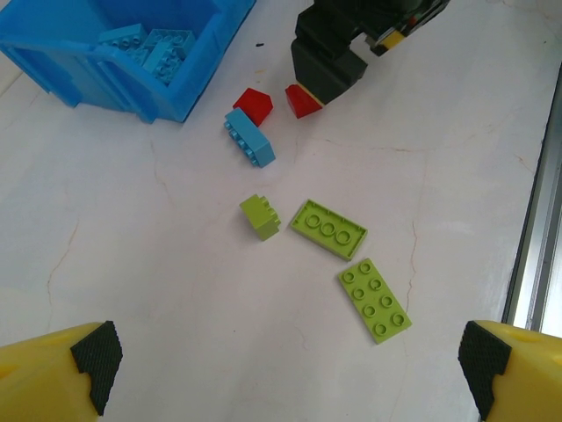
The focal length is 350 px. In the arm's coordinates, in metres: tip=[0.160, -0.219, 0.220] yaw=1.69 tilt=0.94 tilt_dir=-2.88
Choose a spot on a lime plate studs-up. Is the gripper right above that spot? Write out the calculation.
Lime plate studs-up: at (385, 318)
Spot straight below the gripper: (337, 372)
Gap right in the image ≈ 0.041 m
Gap up in the image ≈ 0.038 m
Image right, in the arm's axes = (cos(yaw), sin(yaw)) = (cos(1.69), sin(1.69)) = (-0.119, 0.993)
Image up, in the arm's axes = (-sin(yaw), cos(yaw)) = (-0.993, -0.119)
Move = gap right × image right + gap up × image up = 0.041 × (-0.119, 0.993) + 0.038 × (-0.993, -0.119) = (-0.043, 0.036) m
Target = tip + move = (0.160, -0.219) + (-0.043, 0.036) = (0.117, -0.183) m
Distance to move = √((-0.043)² + 0.036²) = 0.056 m
Lined up (within 0.02 m)? 0.056 ≥ 0.02, so no
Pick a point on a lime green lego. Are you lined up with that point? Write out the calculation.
Lime green lego: at (336, 233)
Spot straight below the gripper: (337, 372)
Gap right in the image ≈ 0.009 m
Gap up in the image ≈ 0.114 m
Image right, in the arm's axes = (cos(yaw), sin(yaw)) = (cos(1.69), sin(1.69)) = (-0.119, 0.993)
Image up, in the arm's axes = (-sin(yaw), cos(yaw)) = (-0.993, -0.119)
Move = gap right × image right + gap up × image up = 0.009 × (-0.119, 0.993) + 0.114 × (-0.993, -0.119) = (-0.114, -0.005) m
Target = tip + move = (0.160, -0.219) + (-0.114, -0.005) = (0.046, -0.224) m
Distance to move = √((-0.114)² + (-0.005)²) = 0.114 m
Lined up (within 0.02 m)? 0.114 ≥ 0.02, so no
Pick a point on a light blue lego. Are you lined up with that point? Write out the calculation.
Light blue lego: at (244, 132)
Spot straight below the gripper: (337, 372)
Gap right in the image ≈ -0.076 m
Gap up in the image ≈ 0.226 m
Image right, in the arm's axes = (cos(yaw), sin(yaw)) = (cos(1.69), sin(1.69)) = (-0.119, 0.993)
Image up, in the arm's axes = (-sin(yaw), cos(yaw)) = (-0.993, -0.119)
Move = gap right × image right + gap up × image up = -0.076 × (-0.119, 0.993) + 0.226 × (-0.993, -0.119) = (-0.215, -0.102) m
Target = tip + move = (0.160, -0.219) + (-0.215, -0.102) = (-0.055, -0.321) m
Distance to move = √((-0.215)² + (-0.102)²) = 0.238 m
Lined up (within 0.02 m)? 0.238 ≥ 0.02, so no
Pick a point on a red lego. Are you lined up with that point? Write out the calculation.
Red lego: at (256, 105)
Spot straight below the gripper: (337, 372)
Gap right in the image ≈ -0.066 m
Gap up in the image ≈ 0.268 m
Image right, in the arm's axes = (cos(yaw), sin(yaw)) = (cos(1.69), sin(1.69)) = (-0.119, 0.993)
Image up, in the arm's axes = (-sin(yaw), cos(yaw)) = (-0.993, -0.119)
Move = gap right × image right + gap up × image up = -0.066 × (-0.119, 0.993) + 0.268 × (-0.993, -0.119) = (-0.258, -0.097) m
Target = tip + move = (0.160, -0.219) + (-0.258, -0.097) = (-0.098, -0.316) m
Distance to move = √((-0.258)² + (-0.097)²) = 0.276 m
Lined up (within 0.02 m)? 0.276 ≥ 0.02, so no
